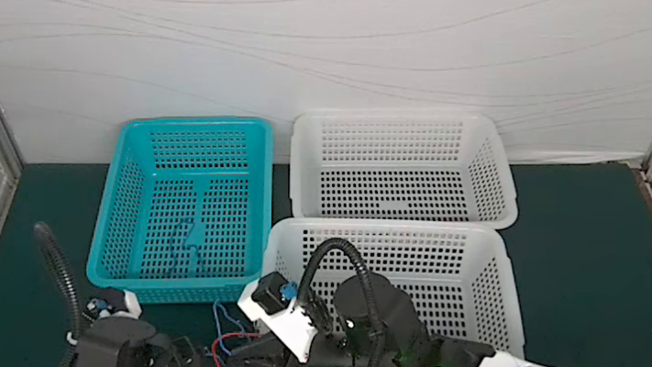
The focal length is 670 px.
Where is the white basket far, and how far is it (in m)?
(441, 168), 1.233 m
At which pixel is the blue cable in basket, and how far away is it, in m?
(207, 237), 1.134 m
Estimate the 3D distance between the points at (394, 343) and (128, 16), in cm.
72.6
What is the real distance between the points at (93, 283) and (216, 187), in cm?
32.0
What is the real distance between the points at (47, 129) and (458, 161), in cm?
74.3
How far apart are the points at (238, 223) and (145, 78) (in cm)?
29.4
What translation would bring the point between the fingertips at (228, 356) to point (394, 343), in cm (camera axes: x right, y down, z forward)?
16.8, -4.0, -14.8
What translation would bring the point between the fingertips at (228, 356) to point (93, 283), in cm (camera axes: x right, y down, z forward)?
-21.9, -6.5, 21.0
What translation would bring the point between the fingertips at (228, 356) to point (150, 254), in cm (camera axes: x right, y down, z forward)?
-17.4, -9.9, 35.9
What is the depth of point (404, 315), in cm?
60.9
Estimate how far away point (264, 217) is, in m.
1.033
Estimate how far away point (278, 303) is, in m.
0.655
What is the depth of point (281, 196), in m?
1.069
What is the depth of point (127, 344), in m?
0.589
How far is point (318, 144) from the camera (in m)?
1.209
